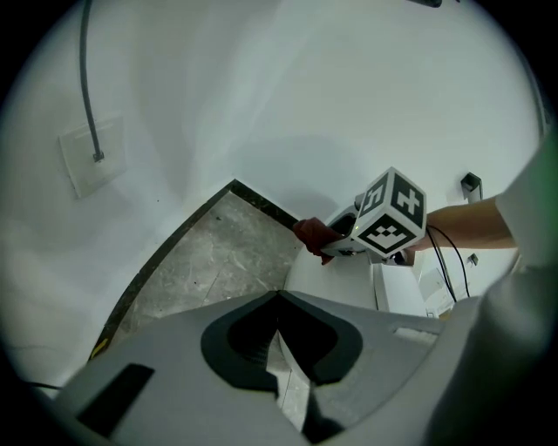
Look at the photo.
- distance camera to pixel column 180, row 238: 44.4 cm
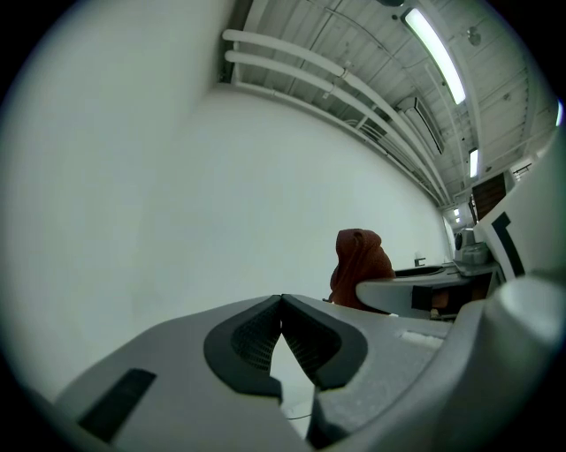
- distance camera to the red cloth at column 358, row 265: 13.5 cm
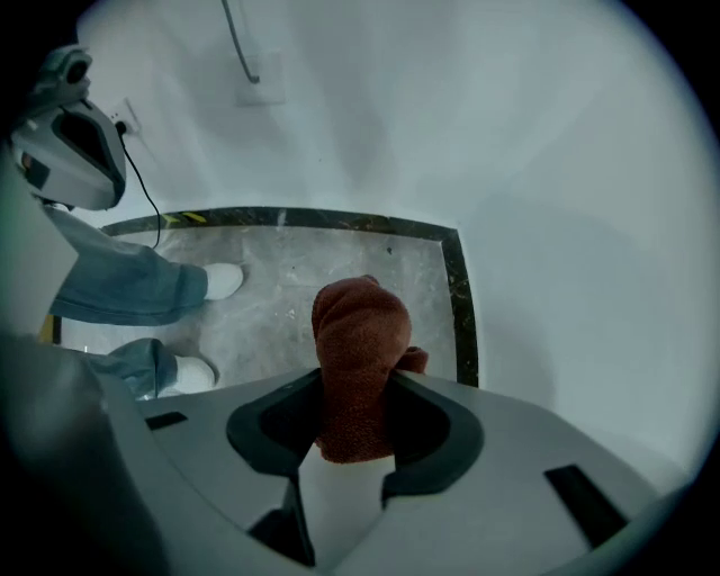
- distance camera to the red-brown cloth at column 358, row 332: 9.8 cm
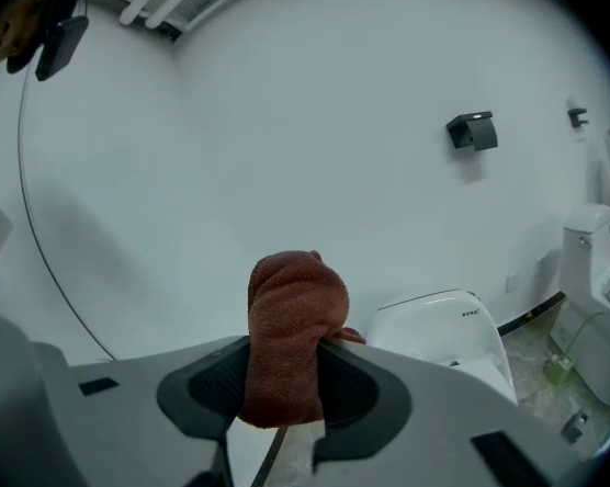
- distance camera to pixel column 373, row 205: 61.3 cm
